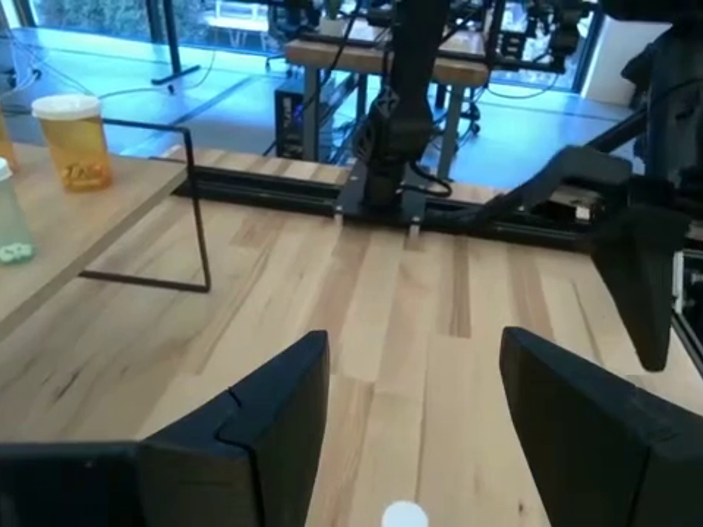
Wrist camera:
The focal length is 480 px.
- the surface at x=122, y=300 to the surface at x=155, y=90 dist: 380 cm
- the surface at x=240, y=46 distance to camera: 429 cm
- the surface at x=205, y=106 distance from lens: 358 cm
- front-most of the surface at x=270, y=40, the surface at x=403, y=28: the surface at x=403, y=28
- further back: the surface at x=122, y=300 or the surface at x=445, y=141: the surface at x=445, y=141
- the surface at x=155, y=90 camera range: 379 cm
